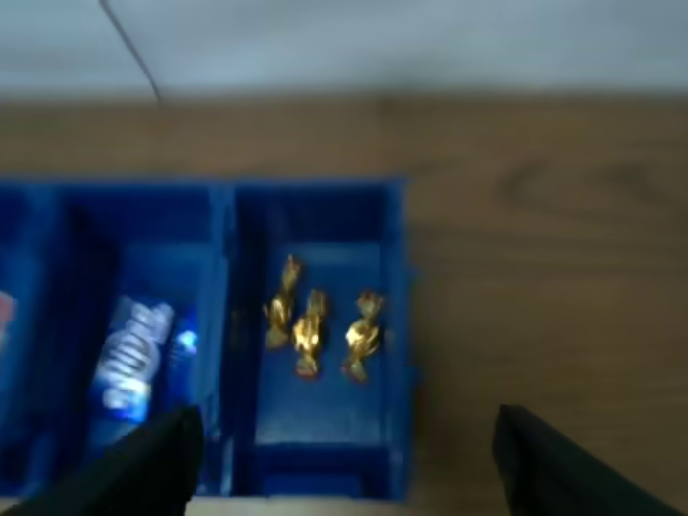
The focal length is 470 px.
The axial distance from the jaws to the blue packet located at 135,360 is 15 cm.
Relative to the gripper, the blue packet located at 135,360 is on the left.
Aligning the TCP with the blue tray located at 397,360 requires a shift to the right.
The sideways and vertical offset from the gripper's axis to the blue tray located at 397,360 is 2 cm right and 8 cm down.
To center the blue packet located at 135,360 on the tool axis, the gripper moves 14 cm left and 12 cm down.
